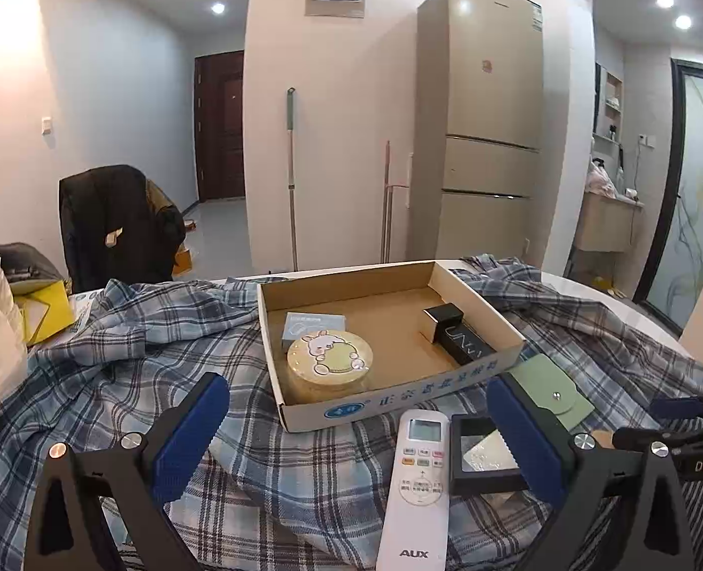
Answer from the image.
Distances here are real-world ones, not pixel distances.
Question: How far does the spot at pixel (572, 492) sit from the spot at pixel (610, 307)?
Answer: 54.2 cm

Question: Give the depth of the spot at pixel (122, 258) relative to the camera.
Answer: 111.4 cm

Question: I need to know which is nearer the camera, the spot at pixel (572, 492) or the spot at pixel (610, 307).
Answer: The spot at pixel (572, 492)

Question: I need to know which of the spot at pixel (307, 376) and the spot at pixel (262, 255) is farther from the camera.
Answer: The spot at pixel (262, 255)

